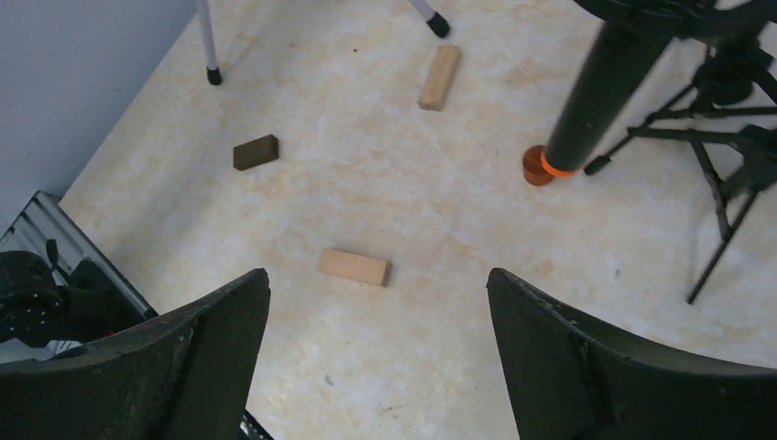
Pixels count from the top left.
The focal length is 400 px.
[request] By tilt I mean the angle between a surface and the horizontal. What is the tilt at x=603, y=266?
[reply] approx. 0°
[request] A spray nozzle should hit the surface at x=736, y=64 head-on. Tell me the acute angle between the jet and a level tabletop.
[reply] approx. 39°
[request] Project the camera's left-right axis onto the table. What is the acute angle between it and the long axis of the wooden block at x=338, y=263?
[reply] approx. 17°
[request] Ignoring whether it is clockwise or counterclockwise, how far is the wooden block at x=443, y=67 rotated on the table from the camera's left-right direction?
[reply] approx. 69°
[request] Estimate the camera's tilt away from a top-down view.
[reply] approx. 27°
